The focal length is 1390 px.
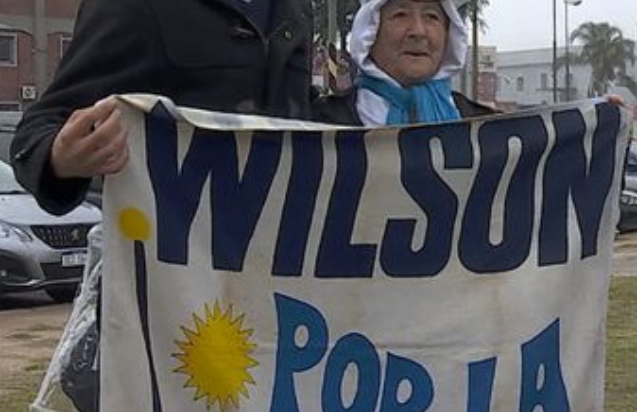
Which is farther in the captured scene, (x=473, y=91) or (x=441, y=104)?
(x=473, y=91)

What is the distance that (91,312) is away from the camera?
284 centimetres

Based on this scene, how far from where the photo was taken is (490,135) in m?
3.00

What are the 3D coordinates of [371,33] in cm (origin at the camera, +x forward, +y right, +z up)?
(306, 12, 38)

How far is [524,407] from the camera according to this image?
3.01 metres

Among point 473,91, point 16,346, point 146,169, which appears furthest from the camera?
point 473,91

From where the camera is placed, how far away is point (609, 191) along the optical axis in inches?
126

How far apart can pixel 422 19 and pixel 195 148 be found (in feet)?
2.14

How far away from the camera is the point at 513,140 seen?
3.03m

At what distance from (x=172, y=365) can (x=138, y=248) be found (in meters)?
0.24

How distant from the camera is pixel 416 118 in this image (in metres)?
3.06

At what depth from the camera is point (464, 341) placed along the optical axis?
2.93 meters

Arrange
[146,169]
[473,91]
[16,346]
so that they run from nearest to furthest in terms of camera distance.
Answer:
[146,169] < [16,346] < [473,91]

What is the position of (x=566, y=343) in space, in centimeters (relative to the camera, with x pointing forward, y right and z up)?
(308, 54, -30)

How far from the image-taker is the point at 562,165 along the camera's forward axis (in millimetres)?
3125

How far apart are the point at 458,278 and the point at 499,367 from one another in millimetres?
214

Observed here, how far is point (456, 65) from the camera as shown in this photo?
313cm

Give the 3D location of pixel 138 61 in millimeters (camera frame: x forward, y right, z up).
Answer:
(2632, -341, 275)

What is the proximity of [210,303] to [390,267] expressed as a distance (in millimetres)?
392

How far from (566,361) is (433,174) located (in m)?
0.54

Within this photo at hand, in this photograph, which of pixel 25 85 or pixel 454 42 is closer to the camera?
pixel 454 42

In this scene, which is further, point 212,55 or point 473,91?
point 473,91

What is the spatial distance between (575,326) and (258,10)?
3.30 feet
